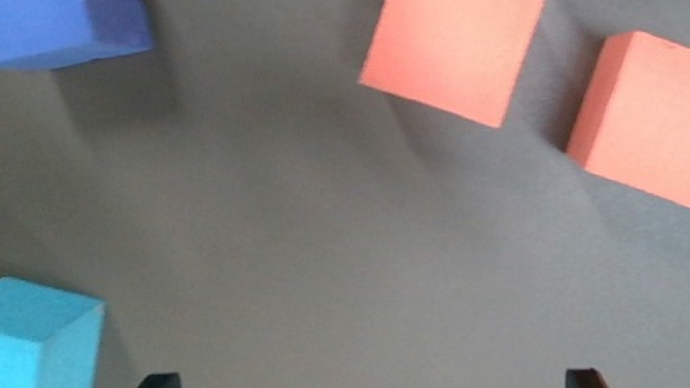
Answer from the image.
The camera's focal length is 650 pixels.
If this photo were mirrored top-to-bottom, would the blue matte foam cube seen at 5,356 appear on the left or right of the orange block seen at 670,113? left
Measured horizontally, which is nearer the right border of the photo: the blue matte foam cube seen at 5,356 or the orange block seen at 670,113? the orange block
